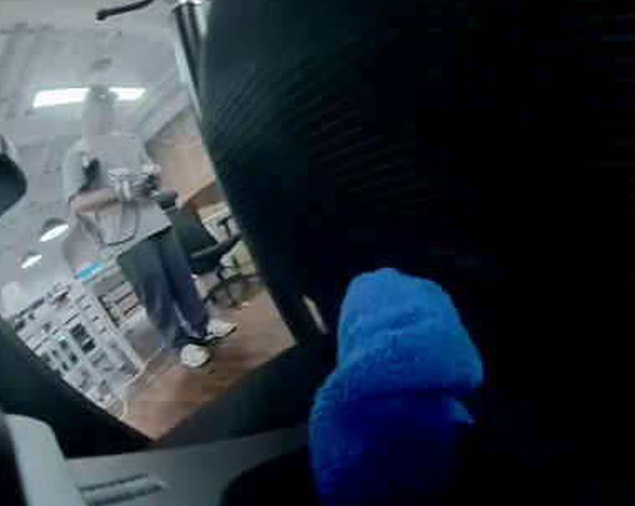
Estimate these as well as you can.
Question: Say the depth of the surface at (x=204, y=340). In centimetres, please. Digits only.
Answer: 151.9

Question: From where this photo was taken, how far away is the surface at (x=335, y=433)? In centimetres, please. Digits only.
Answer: 6.1

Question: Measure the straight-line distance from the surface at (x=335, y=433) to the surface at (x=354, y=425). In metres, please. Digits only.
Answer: 0.006

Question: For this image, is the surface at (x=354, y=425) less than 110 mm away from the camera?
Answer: Yes

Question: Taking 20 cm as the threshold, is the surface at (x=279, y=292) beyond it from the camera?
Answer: Yes

